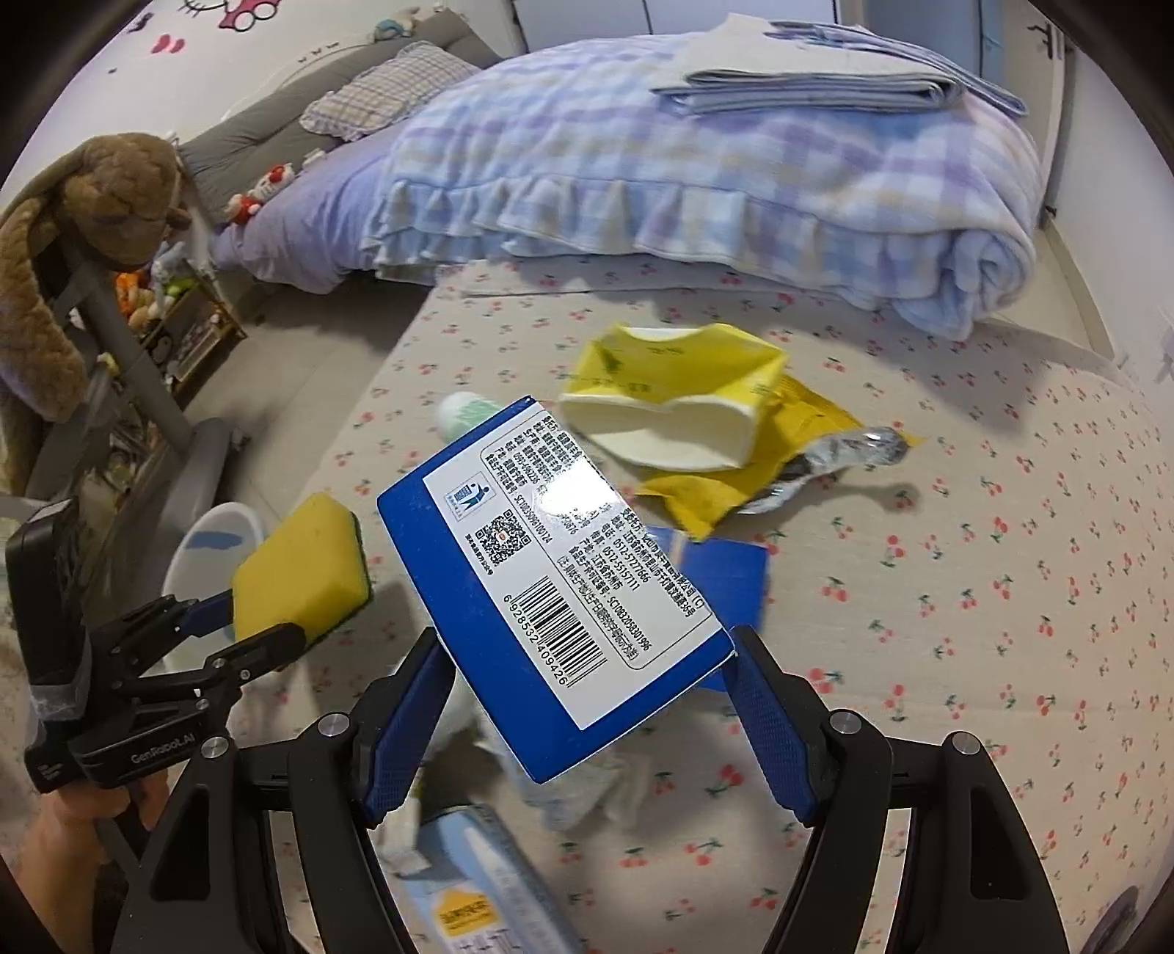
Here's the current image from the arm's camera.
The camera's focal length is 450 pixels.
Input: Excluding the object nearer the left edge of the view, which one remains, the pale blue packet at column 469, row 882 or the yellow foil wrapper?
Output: the yellow foil wrapper
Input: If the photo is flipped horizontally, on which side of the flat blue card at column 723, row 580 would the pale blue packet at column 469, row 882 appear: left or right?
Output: right
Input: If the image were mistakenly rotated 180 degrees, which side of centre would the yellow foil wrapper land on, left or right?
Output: left
